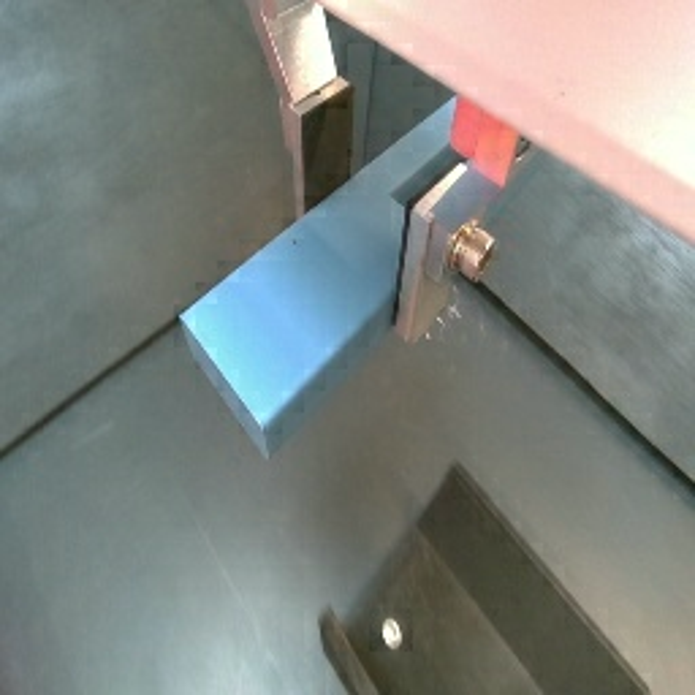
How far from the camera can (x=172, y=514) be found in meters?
0.272

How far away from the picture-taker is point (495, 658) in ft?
0.759

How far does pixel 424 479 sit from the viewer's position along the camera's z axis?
0.283 meters

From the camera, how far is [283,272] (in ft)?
0.420

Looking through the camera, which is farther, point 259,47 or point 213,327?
point 259,47

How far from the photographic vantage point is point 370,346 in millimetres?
128

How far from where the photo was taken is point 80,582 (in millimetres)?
253

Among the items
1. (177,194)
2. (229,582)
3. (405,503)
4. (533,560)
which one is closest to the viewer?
(533,560)

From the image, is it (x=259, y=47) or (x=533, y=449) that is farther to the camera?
(x=259, y=47)

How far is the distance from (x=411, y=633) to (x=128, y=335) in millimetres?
246

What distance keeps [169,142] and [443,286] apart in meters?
0.264

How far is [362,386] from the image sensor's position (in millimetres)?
313

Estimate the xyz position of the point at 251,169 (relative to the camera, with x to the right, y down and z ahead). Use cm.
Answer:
(-7.2, -11.1, 34.6)

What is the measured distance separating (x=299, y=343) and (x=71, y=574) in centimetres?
23.0

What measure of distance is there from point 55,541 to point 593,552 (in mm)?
336

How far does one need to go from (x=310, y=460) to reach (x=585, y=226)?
0.765 feet

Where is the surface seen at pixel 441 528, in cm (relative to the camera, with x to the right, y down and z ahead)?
(6.1, 8.0, 25.3)

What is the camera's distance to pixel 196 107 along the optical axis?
0.321 meters

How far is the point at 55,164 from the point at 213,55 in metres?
0.127

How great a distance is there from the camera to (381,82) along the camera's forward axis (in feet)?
1.284

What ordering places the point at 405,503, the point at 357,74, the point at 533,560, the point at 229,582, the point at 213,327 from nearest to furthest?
the point at 213,327 < the point at 533,560 < the point at 229,582 < the point at 405,503 < the point at 357,74

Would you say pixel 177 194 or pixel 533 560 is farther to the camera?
pixel 177 194

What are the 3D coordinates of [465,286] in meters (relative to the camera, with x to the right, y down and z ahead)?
(0.105, -0.040, 0.355)
